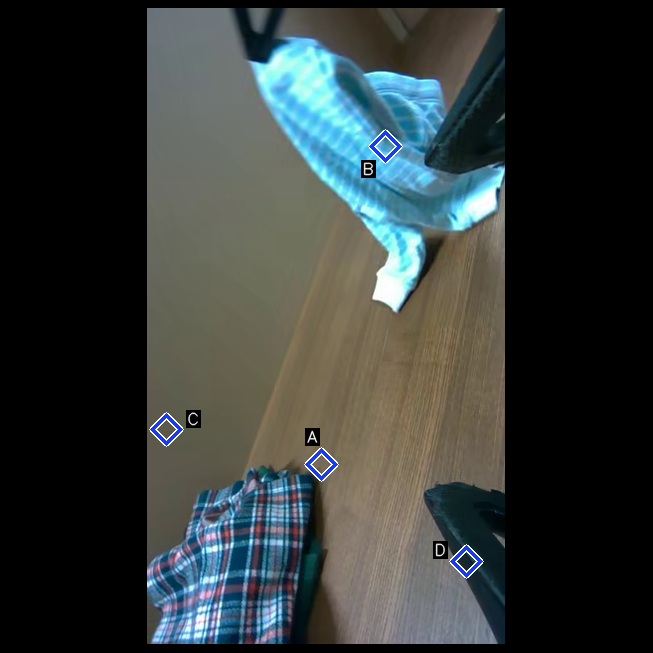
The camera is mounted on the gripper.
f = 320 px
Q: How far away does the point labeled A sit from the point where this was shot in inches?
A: 15.7
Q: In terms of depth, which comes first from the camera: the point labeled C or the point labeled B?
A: point labeled B
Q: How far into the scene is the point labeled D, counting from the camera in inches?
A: 2.6
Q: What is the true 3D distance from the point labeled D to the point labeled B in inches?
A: 11.0
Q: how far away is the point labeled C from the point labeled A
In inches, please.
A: 10.6
